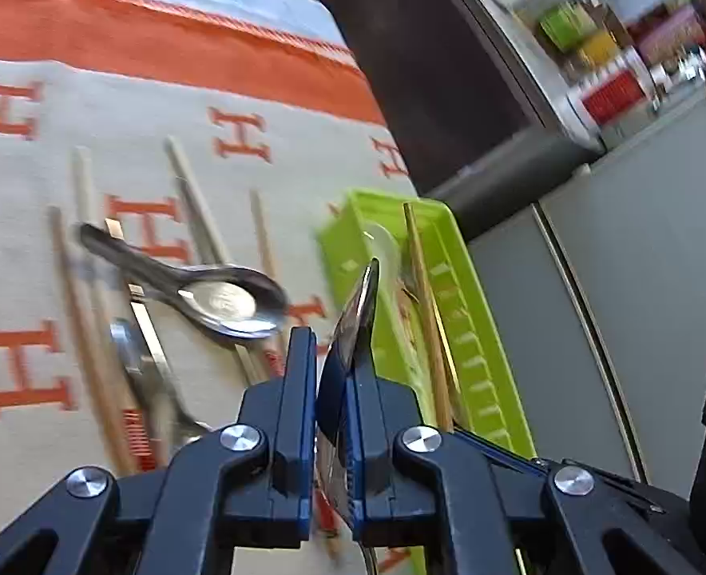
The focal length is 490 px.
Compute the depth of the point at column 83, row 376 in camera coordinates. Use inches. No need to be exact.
8in
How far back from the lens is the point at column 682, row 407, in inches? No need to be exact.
23in
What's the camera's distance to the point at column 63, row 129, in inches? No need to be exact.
9in
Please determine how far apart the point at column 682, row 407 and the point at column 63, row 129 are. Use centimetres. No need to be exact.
79cm
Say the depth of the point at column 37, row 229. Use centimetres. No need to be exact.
21cm
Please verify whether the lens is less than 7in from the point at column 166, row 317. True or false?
False
